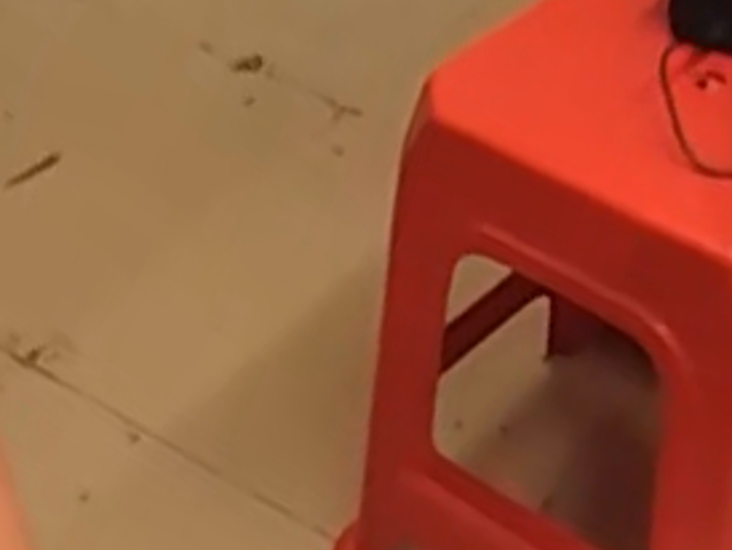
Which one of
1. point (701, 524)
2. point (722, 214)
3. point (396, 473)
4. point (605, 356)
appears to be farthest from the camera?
point (605, 356)

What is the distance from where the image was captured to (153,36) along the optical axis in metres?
2.044

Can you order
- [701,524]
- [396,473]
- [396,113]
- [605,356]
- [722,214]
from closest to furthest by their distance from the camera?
[722,214], [701,524], [396,473], [605,356], [396,113]

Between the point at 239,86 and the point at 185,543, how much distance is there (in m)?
0.788

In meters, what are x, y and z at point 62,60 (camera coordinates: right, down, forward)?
(-0.402, -0.285, 2.067)

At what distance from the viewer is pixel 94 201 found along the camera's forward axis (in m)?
2.030

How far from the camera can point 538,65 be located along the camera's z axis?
3.318 feet

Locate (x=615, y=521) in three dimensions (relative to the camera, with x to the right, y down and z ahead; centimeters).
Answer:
(25.8, 25.5, 159.1)

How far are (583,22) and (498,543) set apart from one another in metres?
0.384

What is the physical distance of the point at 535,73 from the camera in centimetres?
100.3

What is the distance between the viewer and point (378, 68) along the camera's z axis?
1.869m

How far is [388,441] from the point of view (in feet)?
3.979

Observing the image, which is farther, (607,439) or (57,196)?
(57,196)

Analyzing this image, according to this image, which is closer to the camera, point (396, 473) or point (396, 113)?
point (396, 473)

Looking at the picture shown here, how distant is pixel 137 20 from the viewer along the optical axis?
2.063 m

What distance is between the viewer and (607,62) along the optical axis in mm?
1033

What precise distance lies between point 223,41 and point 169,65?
7.9 cm

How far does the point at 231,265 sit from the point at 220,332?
89mm

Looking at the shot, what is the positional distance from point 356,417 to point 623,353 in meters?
0.447

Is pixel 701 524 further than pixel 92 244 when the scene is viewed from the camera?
No

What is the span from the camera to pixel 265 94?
194.8 cm

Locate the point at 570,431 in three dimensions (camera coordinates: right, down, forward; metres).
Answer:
(0.210, 0.161, 1.583)

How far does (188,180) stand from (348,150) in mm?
257
